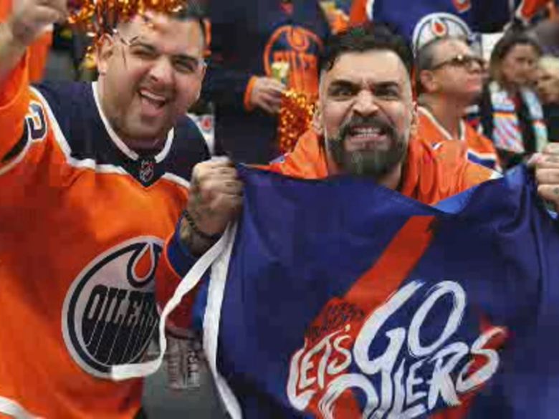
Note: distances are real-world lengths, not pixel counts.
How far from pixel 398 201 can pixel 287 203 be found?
0.22 metres

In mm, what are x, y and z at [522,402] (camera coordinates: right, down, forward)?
(491, 389, 3000)

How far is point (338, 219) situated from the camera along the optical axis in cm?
299

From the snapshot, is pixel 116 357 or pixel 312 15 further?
pixel 312 15

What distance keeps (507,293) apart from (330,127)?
511 mm

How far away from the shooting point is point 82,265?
125 inches

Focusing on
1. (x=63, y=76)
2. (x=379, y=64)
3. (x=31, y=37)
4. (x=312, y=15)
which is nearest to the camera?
(x=31, y=37)

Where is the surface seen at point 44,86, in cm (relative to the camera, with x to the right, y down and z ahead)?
(-51, -27, 322)

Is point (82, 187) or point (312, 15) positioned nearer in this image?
point (82, 187)

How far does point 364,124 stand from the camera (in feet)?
10.1

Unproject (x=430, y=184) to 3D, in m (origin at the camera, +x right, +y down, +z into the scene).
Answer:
(0.32, -0.05, 3.17)

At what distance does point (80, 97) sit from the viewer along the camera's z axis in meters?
3.22

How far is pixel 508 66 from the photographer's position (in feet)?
24.1

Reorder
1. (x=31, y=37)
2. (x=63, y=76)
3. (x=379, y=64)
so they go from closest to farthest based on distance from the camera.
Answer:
1. (x=31, y=37)
2. (x=379, y=64)
3. (x=63, y=76)

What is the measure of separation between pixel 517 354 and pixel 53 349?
991mm

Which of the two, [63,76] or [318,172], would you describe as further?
[63,76]

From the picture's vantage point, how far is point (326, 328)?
2.98 m

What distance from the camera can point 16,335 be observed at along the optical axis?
125 inches

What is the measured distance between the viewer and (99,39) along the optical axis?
3.24 metres

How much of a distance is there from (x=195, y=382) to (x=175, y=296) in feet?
1.35

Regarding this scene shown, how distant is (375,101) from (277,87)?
2220mm

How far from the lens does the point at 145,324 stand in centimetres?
340

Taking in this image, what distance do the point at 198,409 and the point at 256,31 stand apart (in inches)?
66.6
